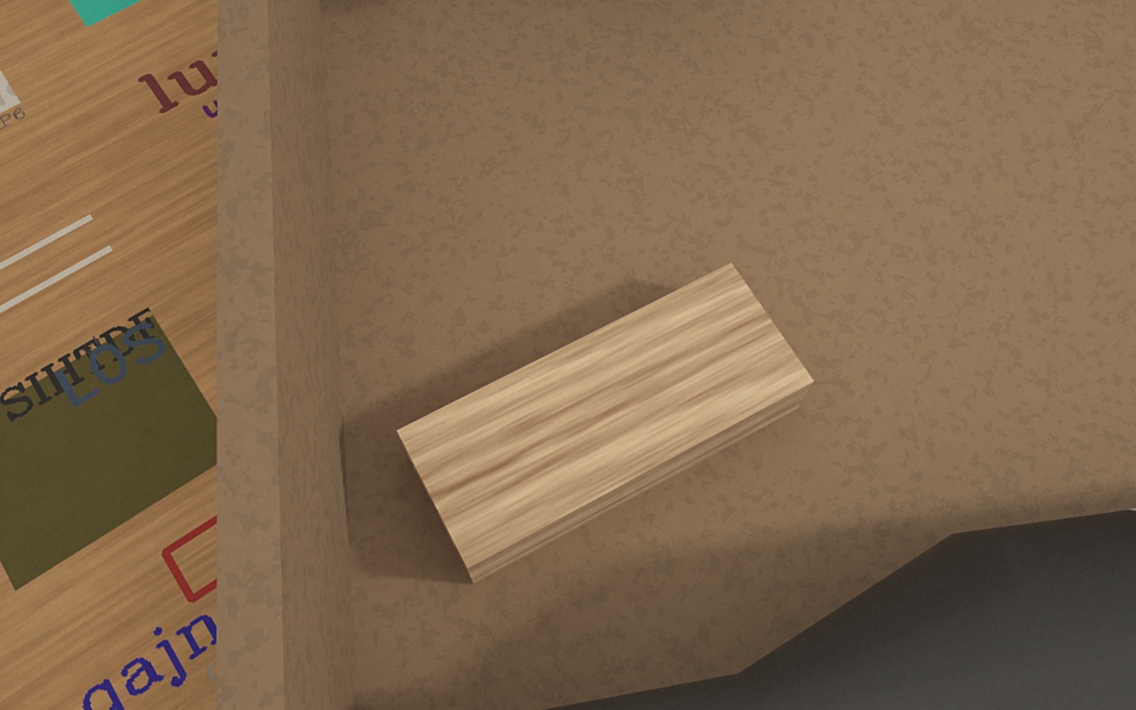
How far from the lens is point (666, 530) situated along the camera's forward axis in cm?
26.0

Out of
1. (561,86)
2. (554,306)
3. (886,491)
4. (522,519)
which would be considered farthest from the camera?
(561,86)

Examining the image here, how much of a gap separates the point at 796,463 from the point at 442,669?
0.105 meters

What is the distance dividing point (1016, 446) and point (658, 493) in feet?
0.317

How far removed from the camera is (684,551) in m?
0.258

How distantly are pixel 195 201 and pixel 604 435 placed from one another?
0.146 meters

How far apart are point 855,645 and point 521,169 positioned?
6.71 inches

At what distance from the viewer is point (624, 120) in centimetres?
31.1

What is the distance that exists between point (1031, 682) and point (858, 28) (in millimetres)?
221

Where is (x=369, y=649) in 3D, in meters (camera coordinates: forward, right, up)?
(0.248, -0.048, -0.072)

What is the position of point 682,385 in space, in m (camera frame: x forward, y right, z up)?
(0.255, 0.029, -0.008)

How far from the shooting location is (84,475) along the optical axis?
10.54 inches

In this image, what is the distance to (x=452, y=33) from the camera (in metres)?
0.324

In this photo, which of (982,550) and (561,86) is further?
(561,86)

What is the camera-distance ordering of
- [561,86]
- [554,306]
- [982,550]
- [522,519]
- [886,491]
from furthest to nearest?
[561,86] → [554,306] → [886,491] → [522,519] → [982,550]

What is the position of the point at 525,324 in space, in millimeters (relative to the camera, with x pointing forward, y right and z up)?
(283, -12, 9)

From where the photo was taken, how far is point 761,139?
30.9 cm

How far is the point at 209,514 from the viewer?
264mm

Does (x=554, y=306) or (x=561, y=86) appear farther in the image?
(x=561, y=86)

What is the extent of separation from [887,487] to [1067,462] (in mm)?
49

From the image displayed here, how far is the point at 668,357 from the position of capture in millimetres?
258

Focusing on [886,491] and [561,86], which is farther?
[561,86]

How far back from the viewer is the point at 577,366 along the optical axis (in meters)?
0.257
